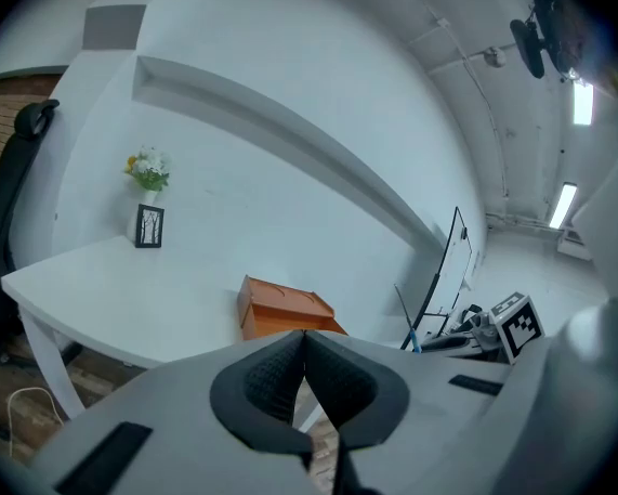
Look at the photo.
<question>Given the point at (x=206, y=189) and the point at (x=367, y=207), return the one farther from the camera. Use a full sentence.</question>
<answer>In terms of distance to the camera, between the point at (x=206, y=189) and the point at (x=367, y=207) the larger belongs to the point at (x=367, y=207).</answer>
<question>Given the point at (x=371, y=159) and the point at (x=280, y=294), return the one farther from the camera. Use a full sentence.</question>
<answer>In terms of distance to the camera, between the point at (x=371, y=159) and the point at (x=280, y=294) the larger belongs to the point at (x=371, y=159).</answer>
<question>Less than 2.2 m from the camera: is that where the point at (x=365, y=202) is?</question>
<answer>Yes.</answer>
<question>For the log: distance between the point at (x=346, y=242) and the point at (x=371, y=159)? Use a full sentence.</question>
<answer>In the real scene, the point at (x=346, y=242) and the point at (x=371, y=159) are separated by 0.64 m, point to point.</answer>
